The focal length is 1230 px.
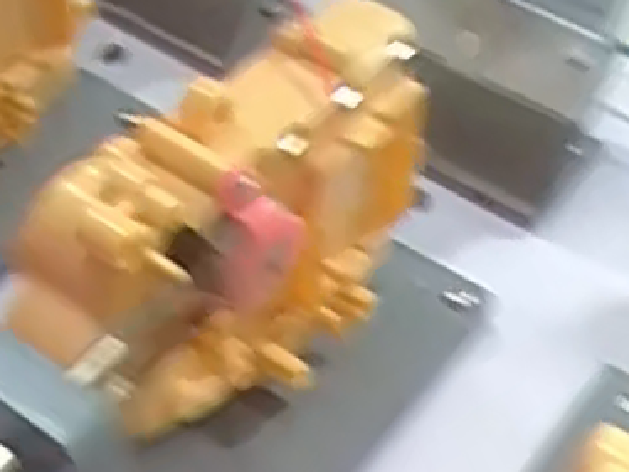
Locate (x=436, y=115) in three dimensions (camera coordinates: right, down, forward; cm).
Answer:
(2.9, -2.9, 29.5)

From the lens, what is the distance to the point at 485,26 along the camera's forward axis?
29.1 cm

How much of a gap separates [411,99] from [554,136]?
8.5cm

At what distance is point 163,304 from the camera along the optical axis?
0.658ft

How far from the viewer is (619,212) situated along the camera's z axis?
31.2 cm

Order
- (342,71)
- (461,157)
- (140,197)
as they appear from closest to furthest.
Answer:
(140,197)
(342,71)
(461,157)

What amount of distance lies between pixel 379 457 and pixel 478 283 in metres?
0.051

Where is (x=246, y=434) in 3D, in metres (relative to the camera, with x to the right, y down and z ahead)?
(-0.014, 0.041, 0.253)

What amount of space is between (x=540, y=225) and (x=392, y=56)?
0.293 feet

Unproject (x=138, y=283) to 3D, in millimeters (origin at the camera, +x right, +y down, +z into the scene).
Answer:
(-28, 8, 198)

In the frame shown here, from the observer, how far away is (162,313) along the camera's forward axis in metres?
0.202

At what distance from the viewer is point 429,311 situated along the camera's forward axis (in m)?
0.278

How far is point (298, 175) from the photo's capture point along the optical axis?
220 mm

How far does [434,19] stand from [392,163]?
0.182 ft

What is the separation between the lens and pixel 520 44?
0.951ft

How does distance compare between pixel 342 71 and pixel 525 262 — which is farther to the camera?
pixel 525 262

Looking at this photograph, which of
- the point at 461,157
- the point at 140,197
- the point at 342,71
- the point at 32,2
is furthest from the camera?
the point at 461,157

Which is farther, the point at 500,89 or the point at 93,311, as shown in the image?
the point at 500,89

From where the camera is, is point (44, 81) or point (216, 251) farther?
point (44, 81)

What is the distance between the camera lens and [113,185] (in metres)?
0.200

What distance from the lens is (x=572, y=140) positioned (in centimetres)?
31.9
